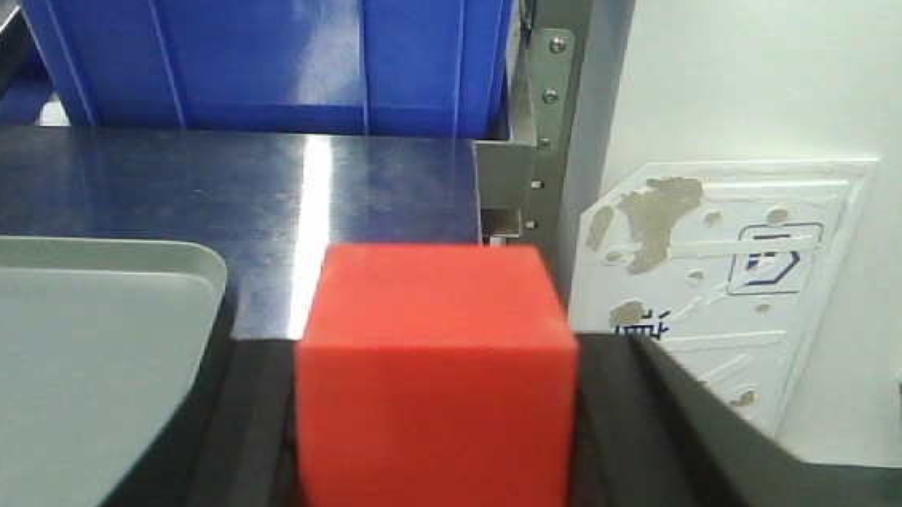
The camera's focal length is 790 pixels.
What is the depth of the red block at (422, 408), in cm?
8.9
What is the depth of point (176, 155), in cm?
53.3
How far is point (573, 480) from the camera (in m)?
0.092
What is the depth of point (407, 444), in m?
0.089
